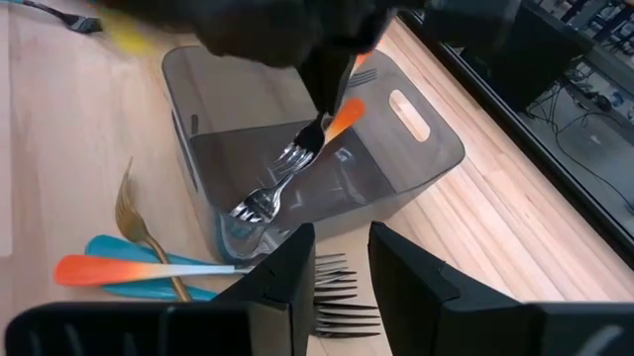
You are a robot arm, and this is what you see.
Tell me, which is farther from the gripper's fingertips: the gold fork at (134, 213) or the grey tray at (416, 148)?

the grey tray

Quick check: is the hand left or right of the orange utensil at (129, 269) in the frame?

right

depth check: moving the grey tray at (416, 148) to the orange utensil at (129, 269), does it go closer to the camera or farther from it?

closer

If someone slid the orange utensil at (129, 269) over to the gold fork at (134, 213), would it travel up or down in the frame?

up

